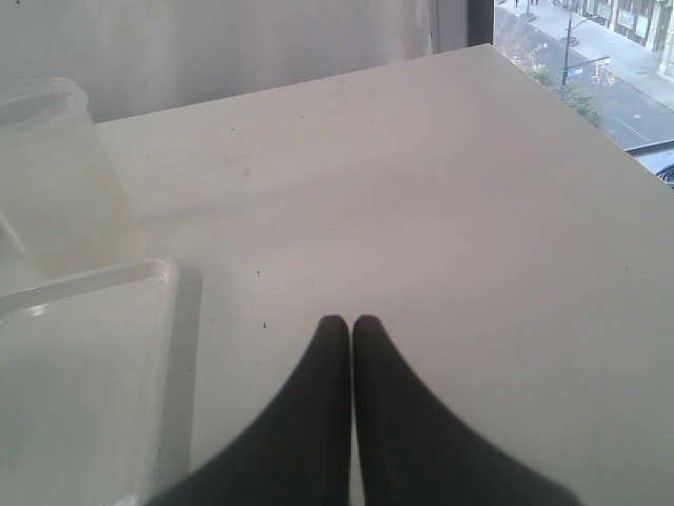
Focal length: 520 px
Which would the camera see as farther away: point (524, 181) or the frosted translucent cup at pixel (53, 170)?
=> Point (524, 181) is the farther one.
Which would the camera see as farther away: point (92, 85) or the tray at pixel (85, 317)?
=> Point (92, 85) is the farther one.
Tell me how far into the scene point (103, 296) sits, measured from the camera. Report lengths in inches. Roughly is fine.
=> About 17 inches.
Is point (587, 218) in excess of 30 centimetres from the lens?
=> yes
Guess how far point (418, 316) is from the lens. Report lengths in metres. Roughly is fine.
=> The camera is 0.36 metres from point (418, 316).
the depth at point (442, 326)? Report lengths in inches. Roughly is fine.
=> Roughly 14 inches.
